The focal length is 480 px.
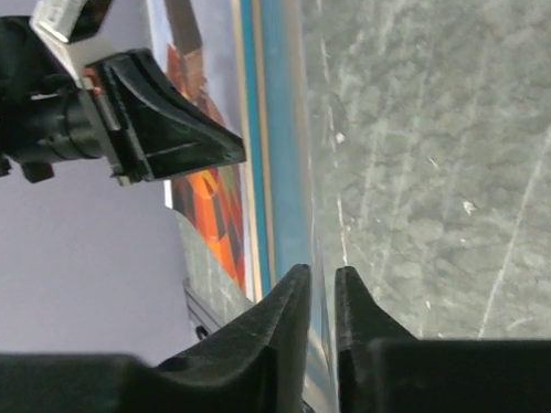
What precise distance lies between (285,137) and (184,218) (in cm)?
40.9

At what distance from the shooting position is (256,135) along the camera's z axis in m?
0.43

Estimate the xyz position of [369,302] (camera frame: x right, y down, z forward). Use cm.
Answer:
(2.1, 2.1, 10.6)

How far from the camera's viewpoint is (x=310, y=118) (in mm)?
339

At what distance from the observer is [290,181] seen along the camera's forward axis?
387 mm

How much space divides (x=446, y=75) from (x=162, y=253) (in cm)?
67.2

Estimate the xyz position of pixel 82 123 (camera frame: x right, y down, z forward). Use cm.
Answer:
(-15.4, -6.7, 41.2)

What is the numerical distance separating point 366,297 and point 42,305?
2.460 feet

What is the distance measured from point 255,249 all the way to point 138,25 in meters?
0.45

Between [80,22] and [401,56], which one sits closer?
[401,56]

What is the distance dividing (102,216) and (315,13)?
560 mm

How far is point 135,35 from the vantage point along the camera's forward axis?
0.75m

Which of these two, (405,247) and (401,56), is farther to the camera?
(405,247)

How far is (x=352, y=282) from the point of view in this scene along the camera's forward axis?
122mm

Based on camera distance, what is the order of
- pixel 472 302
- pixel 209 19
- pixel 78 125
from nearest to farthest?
1. pixel 472 302
2. pixel 78 125
3. pixel 209 19

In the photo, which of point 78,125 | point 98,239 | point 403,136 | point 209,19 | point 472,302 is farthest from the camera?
point 98,239

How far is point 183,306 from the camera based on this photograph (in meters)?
0.85

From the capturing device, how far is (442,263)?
9.48 inches

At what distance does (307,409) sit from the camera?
1.462ft

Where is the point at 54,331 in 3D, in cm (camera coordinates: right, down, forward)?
(-32.9, 19.0, 76.8)

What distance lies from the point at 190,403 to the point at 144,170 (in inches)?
15.13

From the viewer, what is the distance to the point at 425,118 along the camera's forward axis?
0.23 m
